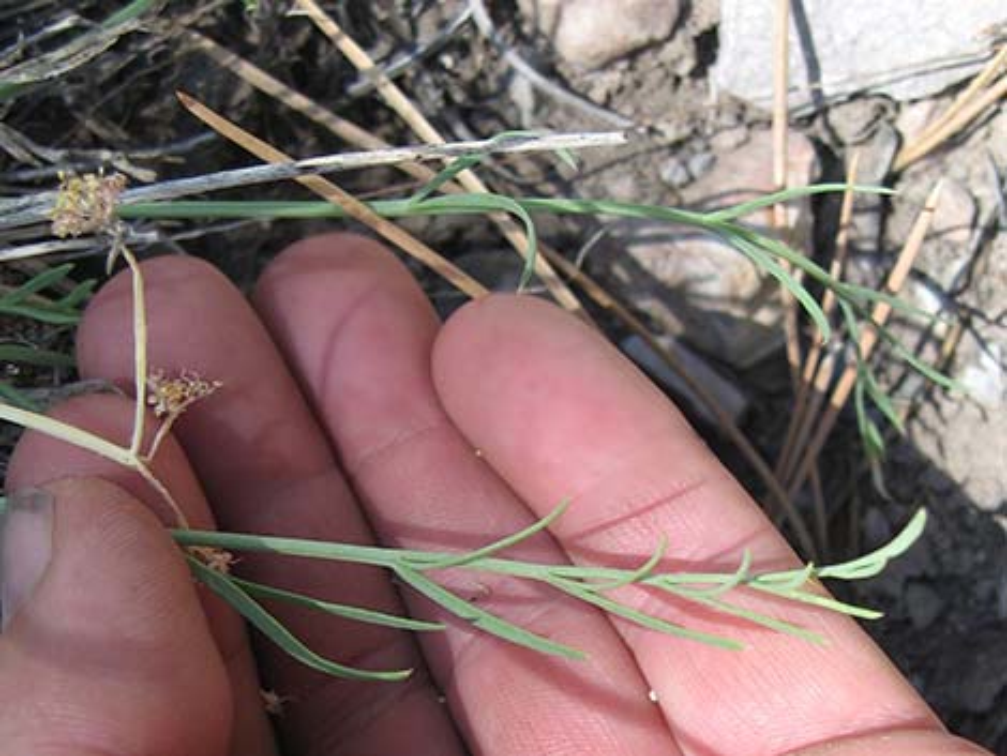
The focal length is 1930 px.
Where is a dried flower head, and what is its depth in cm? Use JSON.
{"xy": [86, 204], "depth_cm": 23.8}
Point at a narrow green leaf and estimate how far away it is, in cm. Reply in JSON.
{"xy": [281, 630], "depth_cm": 25.4}
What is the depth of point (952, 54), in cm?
32.6
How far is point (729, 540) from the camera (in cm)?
28.6
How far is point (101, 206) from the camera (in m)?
0.238
